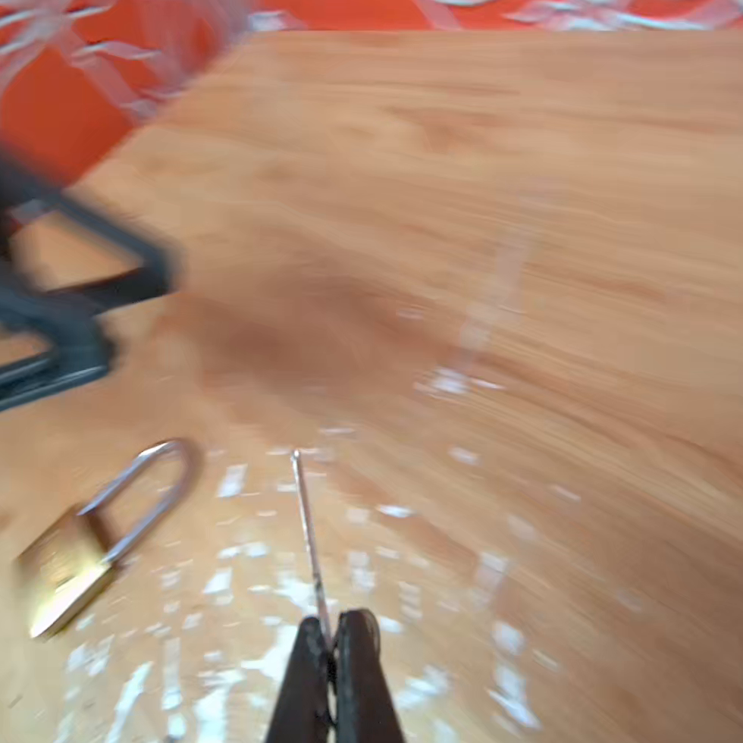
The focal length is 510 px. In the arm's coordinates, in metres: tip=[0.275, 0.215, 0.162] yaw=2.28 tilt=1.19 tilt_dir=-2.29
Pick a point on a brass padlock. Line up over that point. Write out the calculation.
Brass padlock: at (64, 567)
Spot straight below the gripper: (456, 725)
Error right in the image ≈ -0.210 m
Error up in the image ≈ 0.078 m
Image right, in the arm's axes = (cos(yaw), sin(yaw)) = (cos(2.28), sin(2.28)) = (-0.651, 0.759)
Image up, in the arm's axes = (-sin(yaw), cos(yaw)) = (-0.759, -0.651)
Move = error right * image right + error up * image up = -0.210 * (-0.651, 0.759) + 0.078 * (-0.759, -0.651) = (0.078, -0.210) m
Target = tip + move = (0.275, 0.215) + (0.078, -0.210) = (0.353, 0.005) m
Distance to move = sqrt(0.078^2 + (-0.210)^2) = 0.224 m
Lined up to begin with (within 0.02 m)? 0.224 >= 0.02, so no
